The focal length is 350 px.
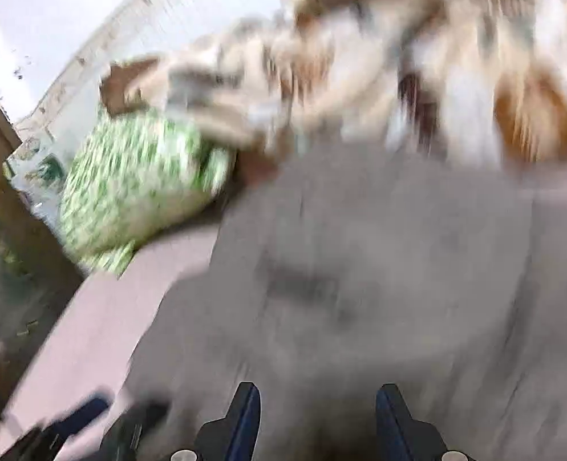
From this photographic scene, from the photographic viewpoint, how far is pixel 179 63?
539mm

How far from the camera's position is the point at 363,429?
180mm

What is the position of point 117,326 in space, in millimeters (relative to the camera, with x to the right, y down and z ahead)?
(-281, 146, 524)

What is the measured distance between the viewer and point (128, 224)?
61.9 centimetres

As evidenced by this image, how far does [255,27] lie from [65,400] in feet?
2.35

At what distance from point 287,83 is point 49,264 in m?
1.04

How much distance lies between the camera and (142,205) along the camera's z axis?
0.57 metres

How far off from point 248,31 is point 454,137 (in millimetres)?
420

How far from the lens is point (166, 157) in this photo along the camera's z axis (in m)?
0.50

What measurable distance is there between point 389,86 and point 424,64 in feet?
0.18

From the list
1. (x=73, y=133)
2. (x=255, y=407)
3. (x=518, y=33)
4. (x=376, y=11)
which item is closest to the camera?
(x=255, y=407)

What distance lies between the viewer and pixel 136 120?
1.913ft

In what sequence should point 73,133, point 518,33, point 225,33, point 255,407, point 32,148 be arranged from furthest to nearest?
point 73,133
point 32,148
point 225,33
point 518,33
point 255,407

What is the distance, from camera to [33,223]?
0.98 metres

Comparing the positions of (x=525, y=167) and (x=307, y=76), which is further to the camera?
(x=307, y=76)

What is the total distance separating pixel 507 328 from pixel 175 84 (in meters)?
0.54

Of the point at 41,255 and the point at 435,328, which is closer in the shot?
the point at 435,328

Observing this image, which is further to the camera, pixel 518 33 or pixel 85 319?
pixel 85 319

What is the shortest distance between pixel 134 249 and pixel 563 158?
0.79 meters

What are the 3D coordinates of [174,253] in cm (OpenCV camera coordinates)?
(-20.1, 3.6, 62.5)

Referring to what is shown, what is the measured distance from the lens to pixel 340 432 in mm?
186

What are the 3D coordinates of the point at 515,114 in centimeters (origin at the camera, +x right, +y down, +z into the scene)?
(27.3, -15.7, 34.6)

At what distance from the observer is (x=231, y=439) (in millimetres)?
80
